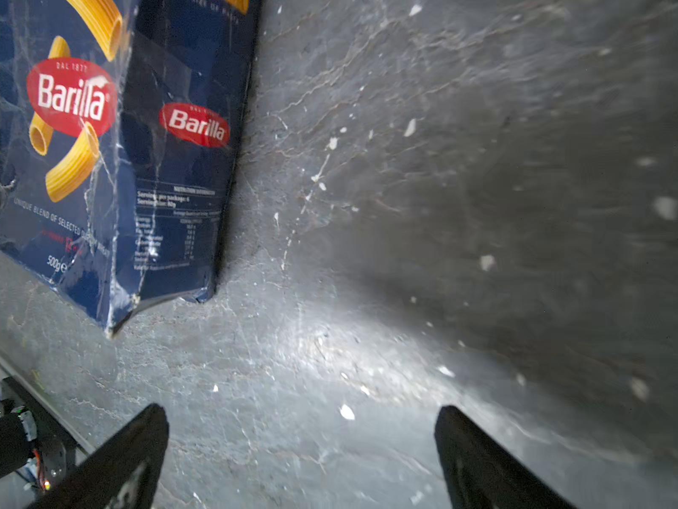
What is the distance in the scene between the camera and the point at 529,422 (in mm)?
122

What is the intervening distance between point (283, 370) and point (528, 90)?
0.546ft

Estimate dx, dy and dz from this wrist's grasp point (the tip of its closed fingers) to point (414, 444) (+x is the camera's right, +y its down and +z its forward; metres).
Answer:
(0.047, 0.034, 0.047)

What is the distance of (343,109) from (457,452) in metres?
0.14

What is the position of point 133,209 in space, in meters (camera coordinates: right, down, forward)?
(-0.090, -0.019, 0.115)

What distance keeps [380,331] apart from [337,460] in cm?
7.5

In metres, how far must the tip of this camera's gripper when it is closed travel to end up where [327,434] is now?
0.08

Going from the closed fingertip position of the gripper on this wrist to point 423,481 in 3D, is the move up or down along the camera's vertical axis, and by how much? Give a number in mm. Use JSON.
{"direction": "down", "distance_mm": 49}

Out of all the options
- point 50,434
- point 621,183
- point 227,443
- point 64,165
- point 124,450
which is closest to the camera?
point 124,450

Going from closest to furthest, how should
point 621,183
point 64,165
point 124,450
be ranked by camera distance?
point 124,450 < point 621,183 < point 64,165

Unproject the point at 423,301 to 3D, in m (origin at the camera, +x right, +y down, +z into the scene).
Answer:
(0.037, 0.020, 0.134)

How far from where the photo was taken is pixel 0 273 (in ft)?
1.15

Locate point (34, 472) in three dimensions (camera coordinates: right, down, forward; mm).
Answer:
(-387, 261, 316)

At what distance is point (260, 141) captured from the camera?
0.16 m

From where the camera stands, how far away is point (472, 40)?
0.12m

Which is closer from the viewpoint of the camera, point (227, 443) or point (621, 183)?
point (621, 183)

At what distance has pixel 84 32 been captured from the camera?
0.403 feet

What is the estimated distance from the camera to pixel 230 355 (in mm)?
183

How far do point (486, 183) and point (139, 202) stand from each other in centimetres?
14.6

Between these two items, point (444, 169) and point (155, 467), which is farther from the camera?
point (444, 169)

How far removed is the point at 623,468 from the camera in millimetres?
113

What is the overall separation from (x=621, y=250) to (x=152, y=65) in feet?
0.61

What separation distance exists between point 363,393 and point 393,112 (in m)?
0.13

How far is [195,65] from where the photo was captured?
12.5 cm

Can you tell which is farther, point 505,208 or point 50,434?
point 50,434

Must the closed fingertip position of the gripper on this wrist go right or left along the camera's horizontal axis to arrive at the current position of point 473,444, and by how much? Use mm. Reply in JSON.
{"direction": "right", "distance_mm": 47}

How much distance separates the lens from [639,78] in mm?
104
